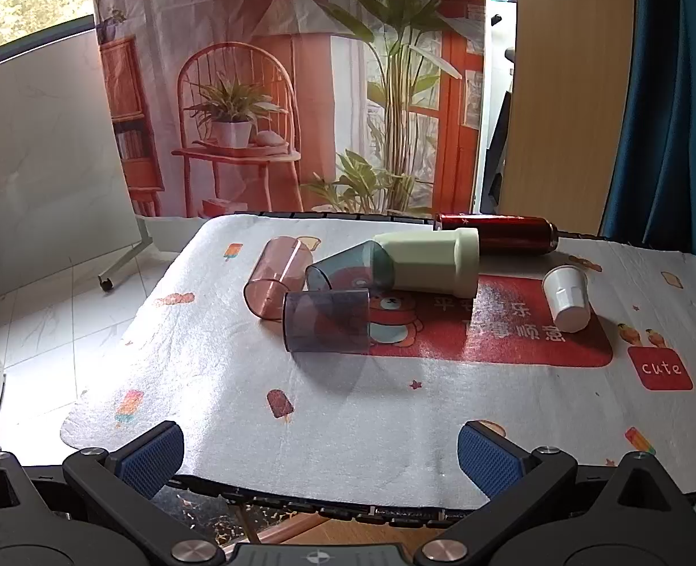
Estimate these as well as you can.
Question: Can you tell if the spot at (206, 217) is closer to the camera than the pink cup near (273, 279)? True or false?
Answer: false

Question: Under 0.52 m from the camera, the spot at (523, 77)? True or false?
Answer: false

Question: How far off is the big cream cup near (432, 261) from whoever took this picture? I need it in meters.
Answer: 0.504 m

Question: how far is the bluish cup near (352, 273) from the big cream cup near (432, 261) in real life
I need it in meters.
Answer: 0.097 m

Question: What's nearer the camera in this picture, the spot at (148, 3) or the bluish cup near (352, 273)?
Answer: the bluish cup near (352, 273)

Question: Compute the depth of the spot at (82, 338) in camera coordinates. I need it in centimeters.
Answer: 121.7 cm

